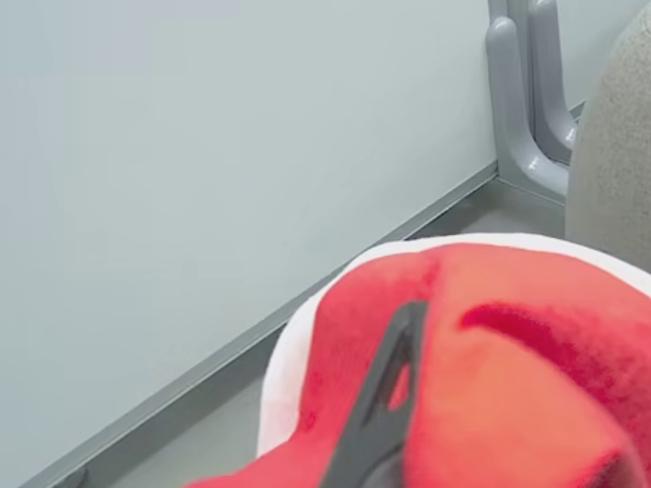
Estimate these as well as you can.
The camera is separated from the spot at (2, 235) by 19.2 inches.
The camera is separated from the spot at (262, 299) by 25.5 inches.
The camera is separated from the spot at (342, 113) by 24.5 inches.
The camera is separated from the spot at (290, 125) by 23.4 inches.
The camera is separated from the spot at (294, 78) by 22.8 inches.
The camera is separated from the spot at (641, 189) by 16.4 inches.
